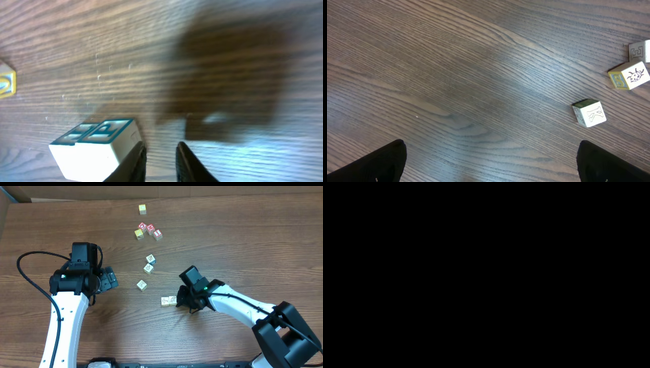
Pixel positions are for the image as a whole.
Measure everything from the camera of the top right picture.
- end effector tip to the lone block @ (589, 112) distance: 199 millimeters
